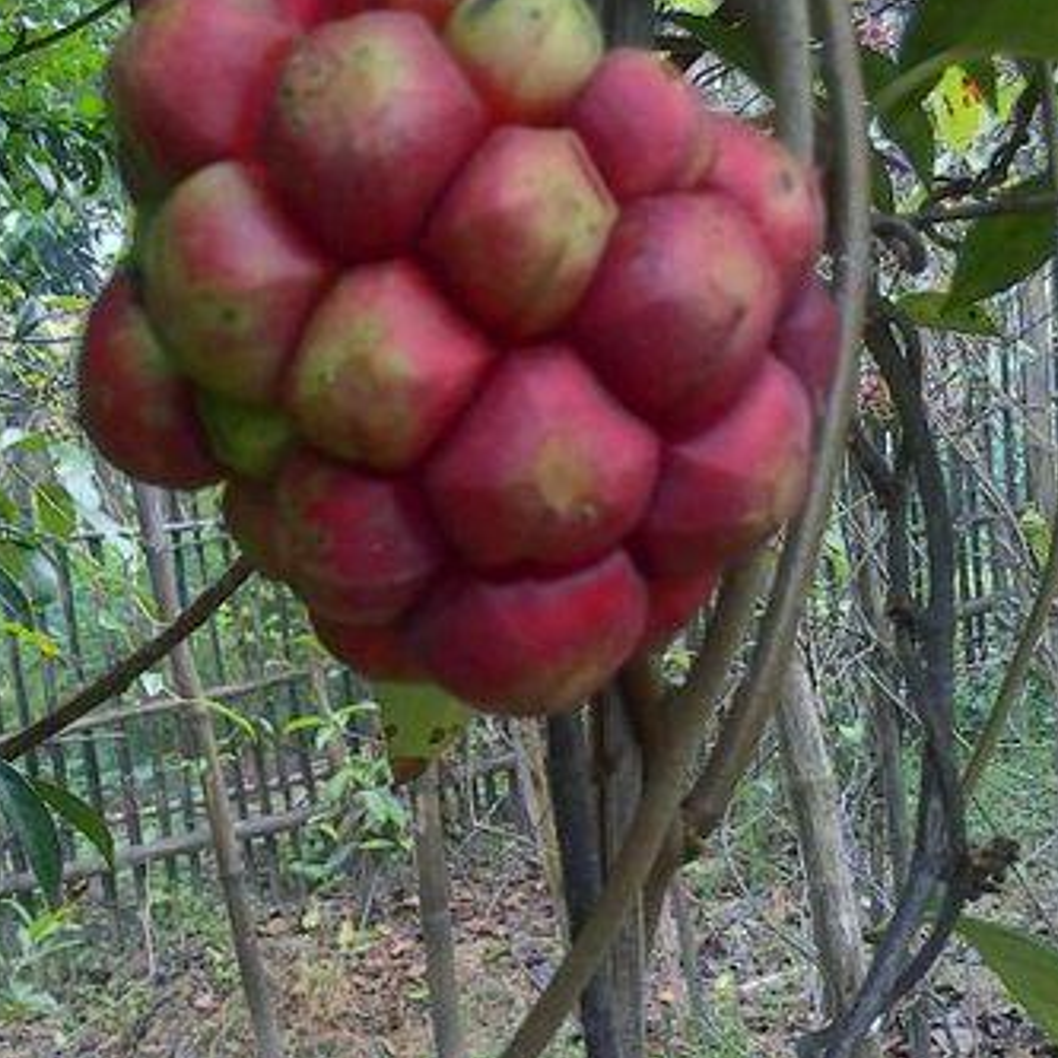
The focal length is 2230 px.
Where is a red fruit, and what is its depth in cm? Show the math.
Position in the image: (370, 131)
Edge pixels: (341, 258), (395, 14)
Apparent span = sqrt((395 - 341)**2 + (258 - 14)**2) = 250 px
Physical span ~ 3.7 cm
Depth = focal length * physical span / apparent span = 2230 * 3.7 / 250 = 33.0 cm
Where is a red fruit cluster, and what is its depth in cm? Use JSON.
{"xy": [449, 293], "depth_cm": 32.9}
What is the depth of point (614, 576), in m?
0.336
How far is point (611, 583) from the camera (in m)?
0.335
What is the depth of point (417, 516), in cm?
33.4
